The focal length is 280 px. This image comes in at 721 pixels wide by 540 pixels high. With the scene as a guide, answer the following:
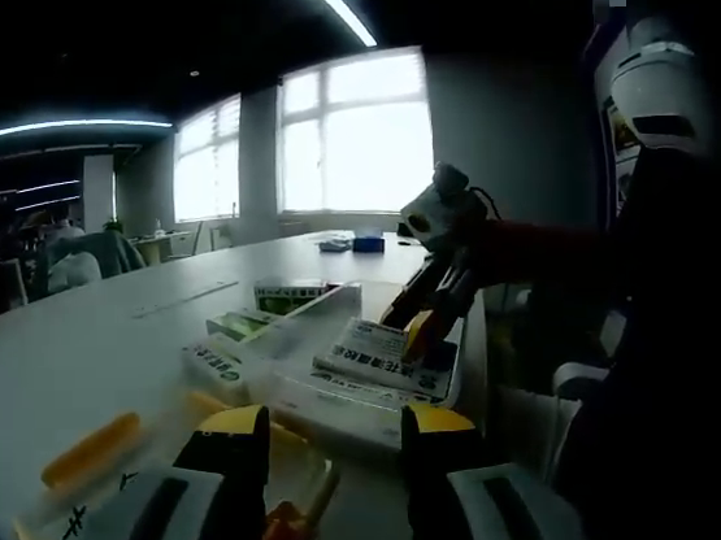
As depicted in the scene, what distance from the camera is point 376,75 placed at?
230.4cm

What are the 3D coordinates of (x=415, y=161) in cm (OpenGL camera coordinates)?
(51.1, 99.6, -235.4)

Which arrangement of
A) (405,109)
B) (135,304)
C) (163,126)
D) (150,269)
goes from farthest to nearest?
1. (163,126)
2. (405,109)
3. (150,269)
4. (135,304)

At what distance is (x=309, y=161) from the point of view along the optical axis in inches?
109.88

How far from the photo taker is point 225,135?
3.145 meters

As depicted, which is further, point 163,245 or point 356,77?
point 163,245

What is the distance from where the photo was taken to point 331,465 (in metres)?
0.156

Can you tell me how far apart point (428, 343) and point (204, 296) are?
510mm

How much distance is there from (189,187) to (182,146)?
828mm

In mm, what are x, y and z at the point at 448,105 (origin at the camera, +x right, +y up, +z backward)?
(814, 1474, -2054)

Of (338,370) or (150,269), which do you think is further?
(150,269)

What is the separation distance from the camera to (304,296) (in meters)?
0.446

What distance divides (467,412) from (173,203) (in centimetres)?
489.4

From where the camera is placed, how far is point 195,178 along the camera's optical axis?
11.541 ft

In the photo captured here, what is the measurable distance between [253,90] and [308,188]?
1.680 m

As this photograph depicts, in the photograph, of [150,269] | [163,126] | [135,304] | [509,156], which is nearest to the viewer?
[135,304]

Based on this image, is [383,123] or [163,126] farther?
[163,126]

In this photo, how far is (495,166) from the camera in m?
2.011

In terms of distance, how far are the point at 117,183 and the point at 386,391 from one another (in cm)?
710.8

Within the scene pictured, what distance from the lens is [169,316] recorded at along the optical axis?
0.421 m

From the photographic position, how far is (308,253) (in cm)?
106.5

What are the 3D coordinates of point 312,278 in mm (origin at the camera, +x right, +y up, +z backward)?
(-123, -22, -698)

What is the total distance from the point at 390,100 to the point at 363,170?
788mm
